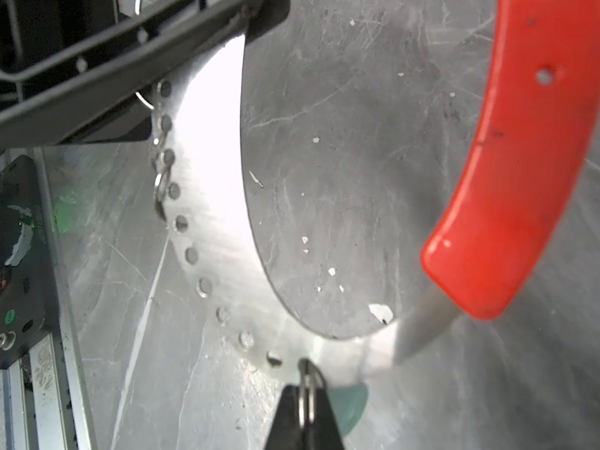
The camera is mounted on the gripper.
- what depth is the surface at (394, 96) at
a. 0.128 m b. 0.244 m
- b
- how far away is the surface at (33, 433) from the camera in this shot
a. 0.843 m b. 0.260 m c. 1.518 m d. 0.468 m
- b
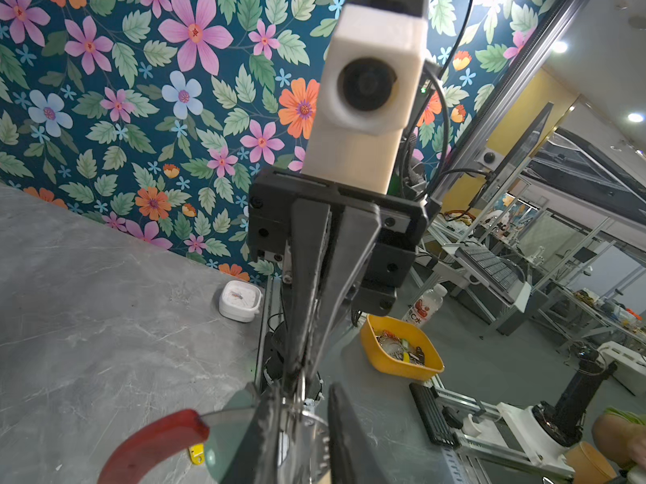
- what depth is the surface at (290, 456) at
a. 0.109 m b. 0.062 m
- b
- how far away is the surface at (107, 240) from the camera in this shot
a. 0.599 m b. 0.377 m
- a
